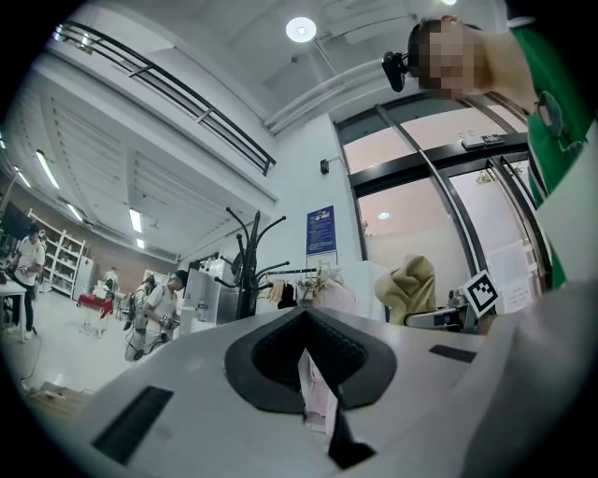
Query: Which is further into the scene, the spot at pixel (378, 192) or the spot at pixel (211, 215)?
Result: The spot at pixel (211, 215)
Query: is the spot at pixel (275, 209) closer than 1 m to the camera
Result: No
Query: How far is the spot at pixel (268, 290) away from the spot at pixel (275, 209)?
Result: ~1.23 m
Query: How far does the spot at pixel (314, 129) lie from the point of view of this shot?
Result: ~2.21 m
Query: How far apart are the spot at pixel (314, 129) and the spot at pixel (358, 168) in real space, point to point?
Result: ~1.26 m
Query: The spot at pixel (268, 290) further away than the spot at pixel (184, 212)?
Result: No
